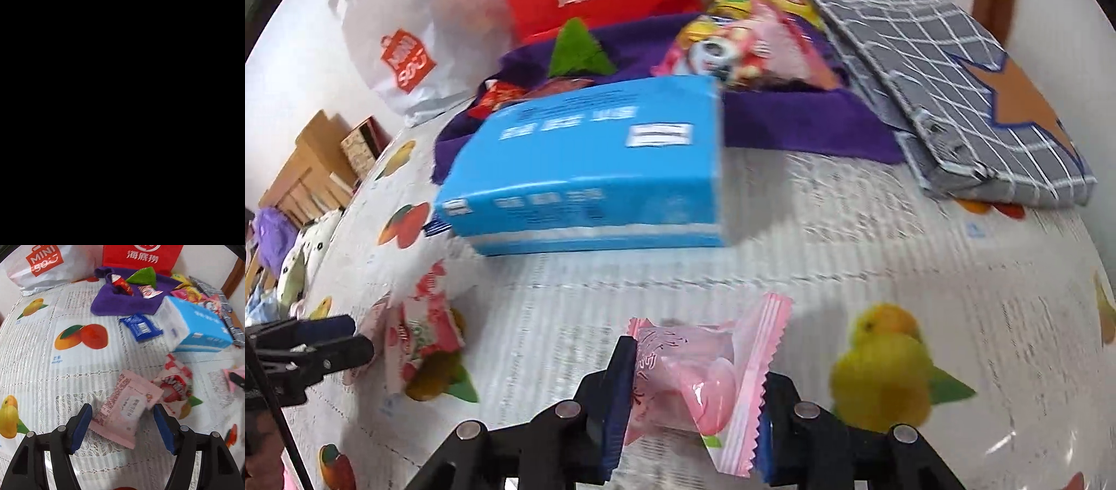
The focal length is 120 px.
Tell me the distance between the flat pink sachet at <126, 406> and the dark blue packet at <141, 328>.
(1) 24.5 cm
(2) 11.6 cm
(2) 11.6 cm
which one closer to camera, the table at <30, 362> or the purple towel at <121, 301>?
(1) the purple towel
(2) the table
(2) the table
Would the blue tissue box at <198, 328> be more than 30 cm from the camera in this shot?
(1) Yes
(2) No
(2) No
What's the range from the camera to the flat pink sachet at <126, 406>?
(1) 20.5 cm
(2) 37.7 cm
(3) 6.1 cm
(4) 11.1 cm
(4) 11.1 cm
